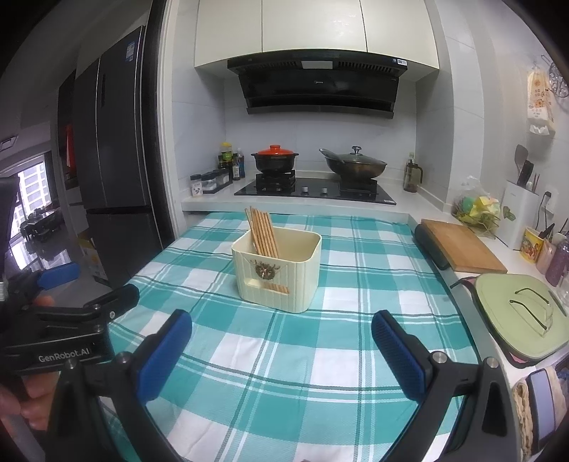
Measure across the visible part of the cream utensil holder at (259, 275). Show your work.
Actual size ≈ 17.6 cm
Opposite edges: (269, 306), (279, 227)
Size in pixels = √((279 - 269)² + (306 - 227)²) = 80 px
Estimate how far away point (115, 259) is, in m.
1.221
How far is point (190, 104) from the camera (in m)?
0.864
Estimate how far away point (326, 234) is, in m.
0.726
